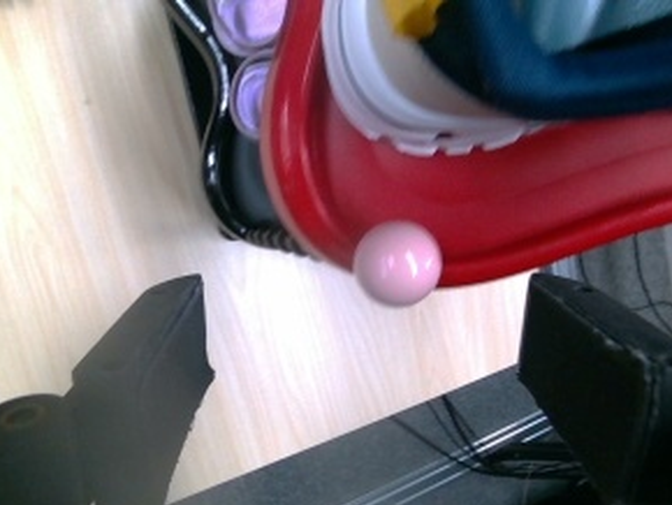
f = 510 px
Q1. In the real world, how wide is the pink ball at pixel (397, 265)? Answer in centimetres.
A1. 3.0 centimetres

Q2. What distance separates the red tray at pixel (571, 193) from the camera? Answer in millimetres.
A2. 191 millimetres

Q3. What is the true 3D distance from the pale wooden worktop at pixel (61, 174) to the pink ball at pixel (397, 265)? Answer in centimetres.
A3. 38.5 centimetres

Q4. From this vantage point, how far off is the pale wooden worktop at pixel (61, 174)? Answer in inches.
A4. 17.5 inches

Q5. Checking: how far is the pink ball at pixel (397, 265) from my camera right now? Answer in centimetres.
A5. 17.0 centimetres

